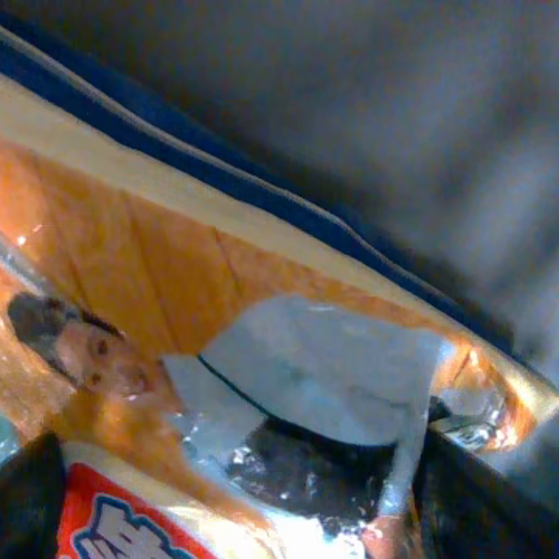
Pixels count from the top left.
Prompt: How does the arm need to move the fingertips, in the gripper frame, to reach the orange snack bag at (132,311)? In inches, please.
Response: 0.6 to the left; 1.3 up; 0.2 back

